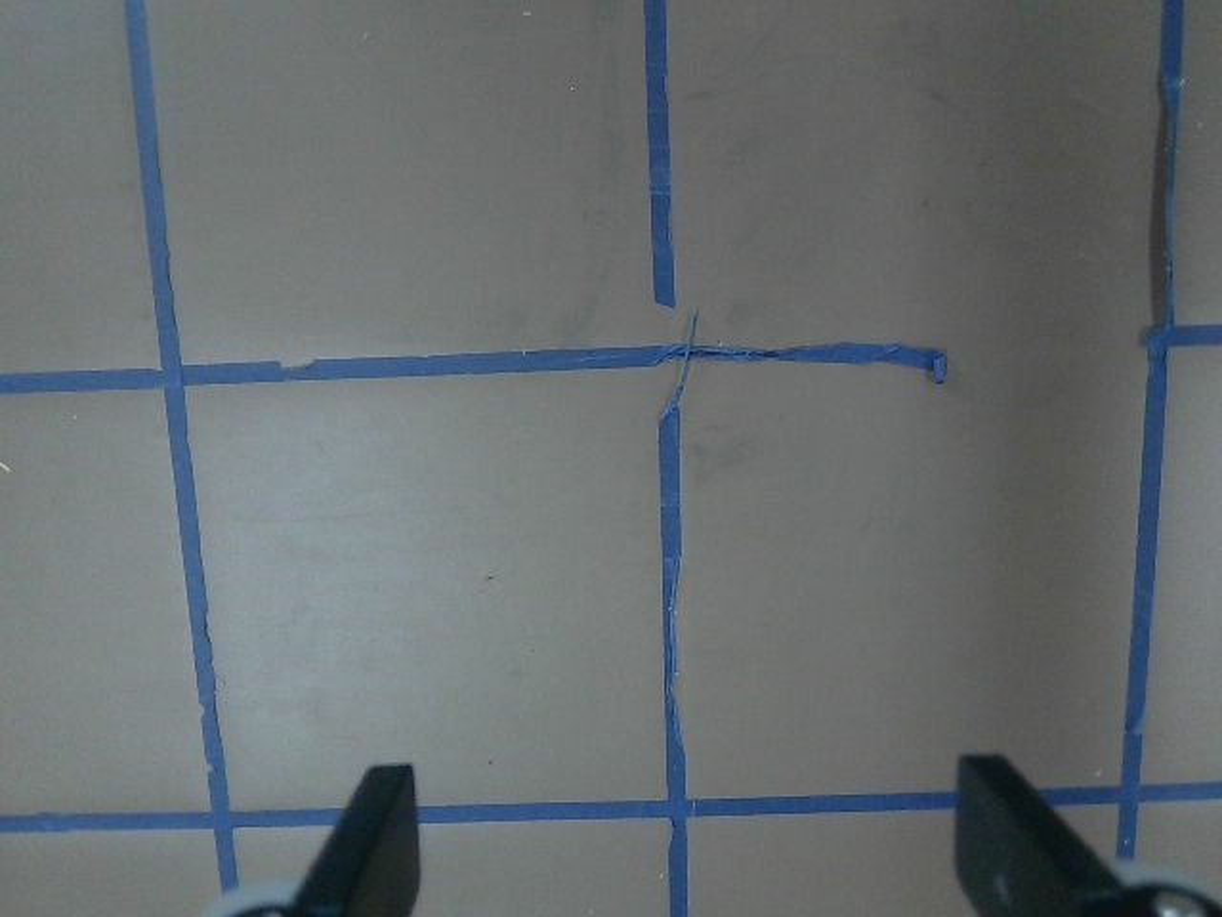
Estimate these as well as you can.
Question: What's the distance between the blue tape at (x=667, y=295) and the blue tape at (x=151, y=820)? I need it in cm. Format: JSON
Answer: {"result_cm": 39.1}

